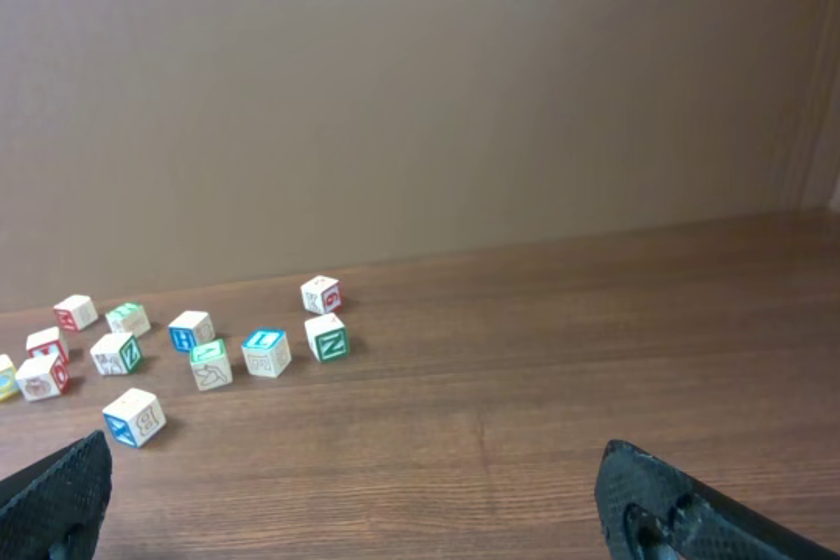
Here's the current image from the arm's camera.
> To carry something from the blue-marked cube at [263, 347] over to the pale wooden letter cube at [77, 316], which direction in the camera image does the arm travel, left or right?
Left
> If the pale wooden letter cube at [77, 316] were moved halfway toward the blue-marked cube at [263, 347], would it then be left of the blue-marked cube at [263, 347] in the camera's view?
Yes
